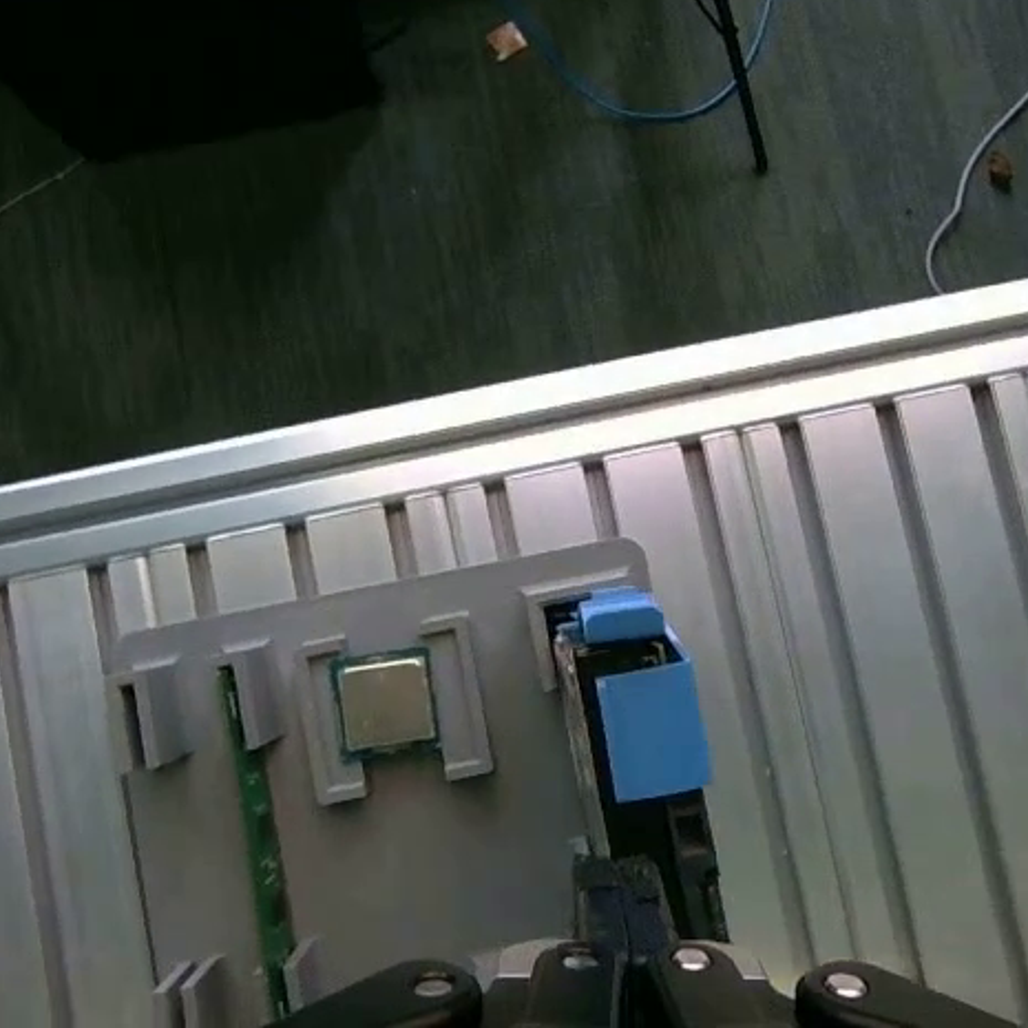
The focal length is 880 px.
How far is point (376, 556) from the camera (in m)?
0.34
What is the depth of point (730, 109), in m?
1.21
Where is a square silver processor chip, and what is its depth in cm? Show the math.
Pixel: (383, 690)
Opposite edges: (378, 654), (391, 751)
Size in pixels = √((391 − 378)² + (751 − 654)²) = 98 px
Actual size ≈ 3.5 cm
Depth = focal length × actual size ÷ size in pixels = 880 × 3.5 ÷ 98 = 31.4 cm
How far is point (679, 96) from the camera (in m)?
1.21
